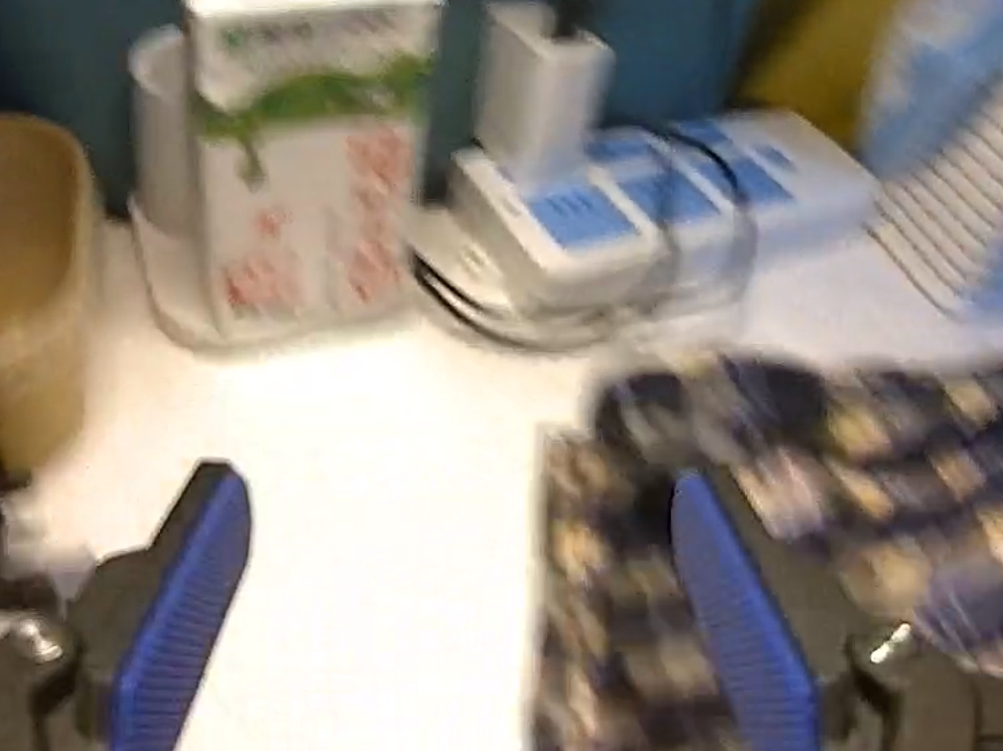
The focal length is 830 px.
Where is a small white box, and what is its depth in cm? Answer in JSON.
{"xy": [315, 50], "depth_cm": 20.7}
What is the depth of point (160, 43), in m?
0.26
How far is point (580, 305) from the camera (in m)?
0.29
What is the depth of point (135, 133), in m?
0.27
